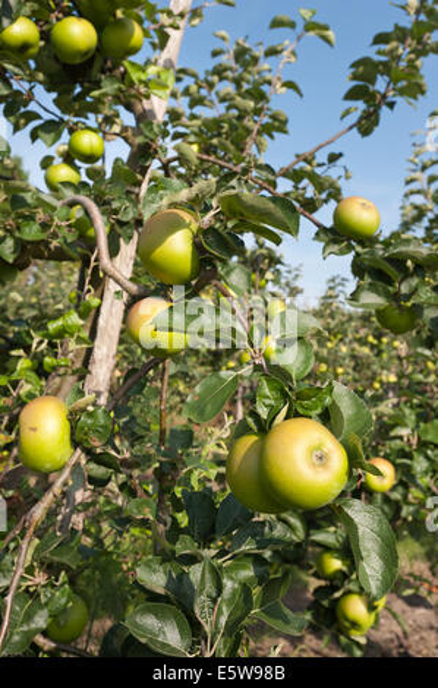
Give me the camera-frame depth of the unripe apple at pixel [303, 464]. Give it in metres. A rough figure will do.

0.46 m

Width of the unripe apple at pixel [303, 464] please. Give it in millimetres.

77 mm

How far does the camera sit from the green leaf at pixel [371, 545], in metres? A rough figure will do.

0.48 m

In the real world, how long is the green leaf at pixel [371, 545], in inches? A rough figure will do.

3 in

